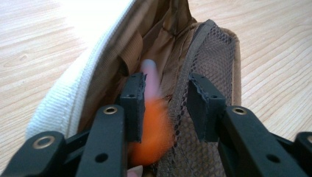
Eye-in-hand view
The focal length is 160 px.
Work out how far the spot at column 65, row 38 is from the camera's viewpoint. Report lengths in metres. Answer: 0.247 metres
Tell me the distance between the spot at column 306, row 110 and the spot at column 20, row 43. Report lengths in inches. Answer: 15.7 inches
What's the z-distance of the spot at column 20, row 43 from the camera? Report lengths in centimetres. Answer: 23.7 centimetres
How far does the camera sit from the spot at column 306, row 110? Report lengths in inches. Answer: 7.5 inches
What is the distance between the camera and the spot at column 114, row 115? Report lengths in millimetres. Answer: 69 millimetres
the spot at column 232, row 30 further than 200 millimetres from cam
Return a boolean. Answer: true
